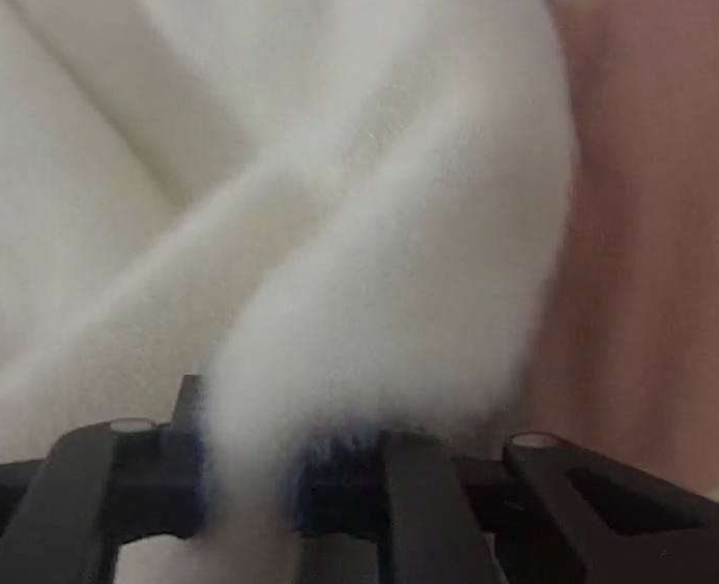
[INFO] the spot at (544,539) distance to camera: 78 millimetres
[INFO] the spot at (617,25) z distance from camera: 230 millimetres
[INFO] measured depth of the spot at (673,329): 179 millimetres
